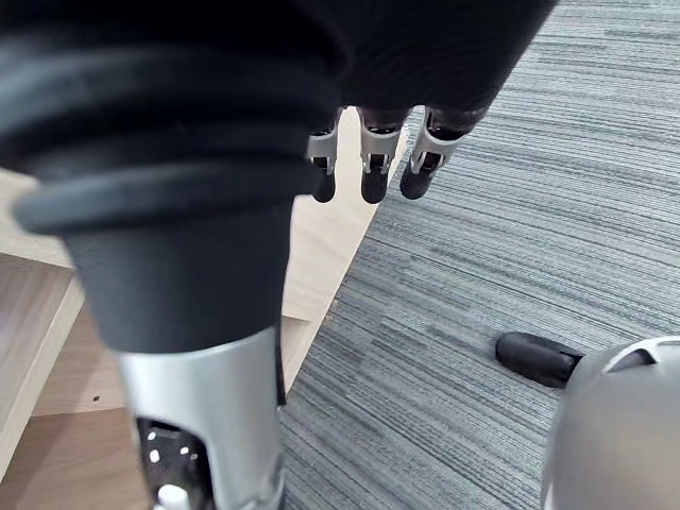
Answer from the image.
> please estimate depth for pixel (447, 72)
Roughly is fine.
7 centimetres
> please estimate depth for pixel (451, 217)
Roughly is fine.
62 centimetres
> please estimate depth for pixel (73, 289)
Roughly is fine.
28 centimetres
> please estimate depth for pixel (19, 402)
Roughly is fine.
29 centimetres
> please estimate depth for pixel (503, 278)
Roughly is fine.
55 centimetres
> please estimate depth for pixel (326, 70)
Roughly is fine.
6 centimetres
